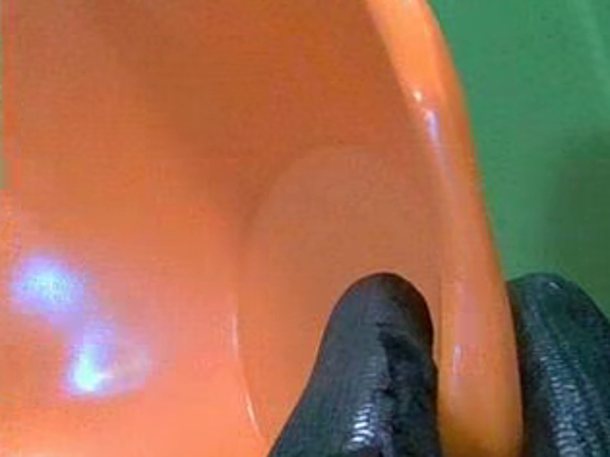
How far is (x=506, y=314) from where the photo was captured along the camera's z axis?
0.068 meters

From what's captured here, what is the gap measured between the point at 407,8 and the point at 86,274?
5.93 inches

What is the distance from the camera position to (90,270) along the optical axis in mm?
204

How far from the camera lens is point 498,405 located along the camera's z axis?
66 mm

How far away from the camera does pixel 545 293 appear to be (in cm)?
7.4

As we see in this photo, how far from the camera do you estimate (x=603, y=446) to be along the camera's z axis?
5.9cm

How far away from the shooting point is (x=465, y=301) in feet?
0.222

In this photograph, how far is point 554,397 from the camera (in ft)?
0.210

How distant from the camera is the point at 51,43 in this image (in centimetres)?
17.8

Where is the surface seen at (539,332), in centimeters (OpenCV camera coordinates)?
(2.1, 0.9, 7.0)

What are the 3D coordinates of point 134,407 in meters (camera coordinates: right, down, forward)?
(-0.043, 0.046, 0.204)

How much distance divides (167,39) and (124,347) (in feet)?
0.273

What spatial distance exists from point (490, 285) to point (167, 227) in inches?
5.26

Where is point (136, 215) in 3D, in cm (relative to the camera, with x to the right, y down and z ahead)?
(-4.0, -0.3, 19.5)

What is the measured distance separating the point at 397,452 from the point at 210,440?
0.456 ft

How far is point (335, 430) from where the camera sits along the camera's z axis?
2.50 inches

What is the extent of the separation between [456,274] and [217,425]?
13.6cm
